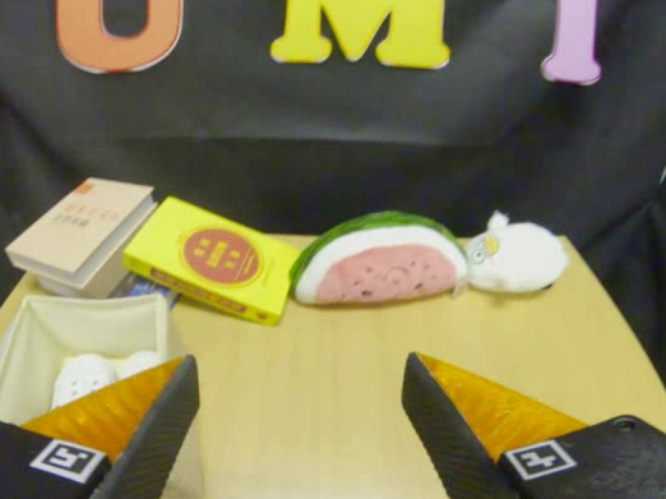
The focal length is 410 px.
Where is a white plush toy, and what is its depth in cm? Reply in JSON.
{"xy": [518, 253], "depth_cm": 61.6}
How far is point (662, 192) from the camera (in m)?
0.873
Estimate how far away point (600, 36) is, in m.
0.719
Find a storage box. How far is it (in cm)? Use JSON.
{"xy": [64, 327], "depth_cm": 43.8}
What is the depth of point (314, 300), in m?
0.628
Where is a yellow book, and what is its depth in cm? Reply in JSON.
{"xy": [200, 253], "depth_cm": 61.8}
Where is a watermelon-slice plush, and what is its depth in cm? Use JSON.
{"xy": [387, 257], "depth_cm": 60.3}
